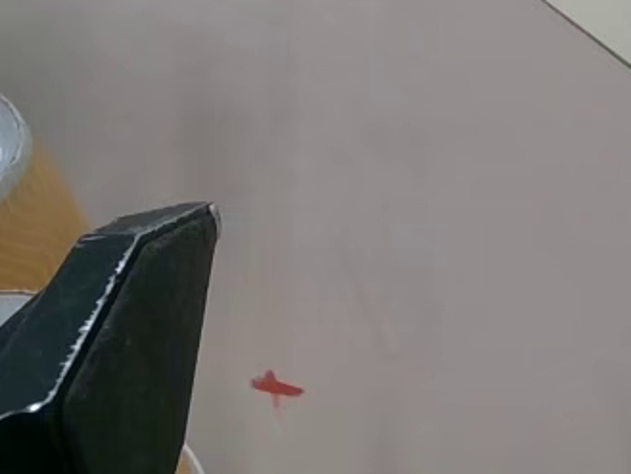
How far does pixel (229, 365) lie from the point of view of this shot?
~25.3 centimetres.
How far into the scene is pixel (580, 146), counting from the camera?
~31.1 centimetres.
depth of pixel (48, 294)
~7.1 centimetres.
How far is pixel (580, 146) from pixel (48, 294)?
~27.9 centimetres.
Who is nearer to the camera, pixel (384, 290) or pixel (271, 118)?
Pixel (384, 290).
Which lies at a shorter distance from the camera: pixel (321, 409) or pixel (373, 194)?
Pixel (321, 409).
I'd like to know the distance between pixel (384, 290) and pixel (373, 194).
~4.4 centimetres.
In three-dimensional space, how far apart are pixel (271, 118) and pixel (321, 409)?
~13.3 centimetres.
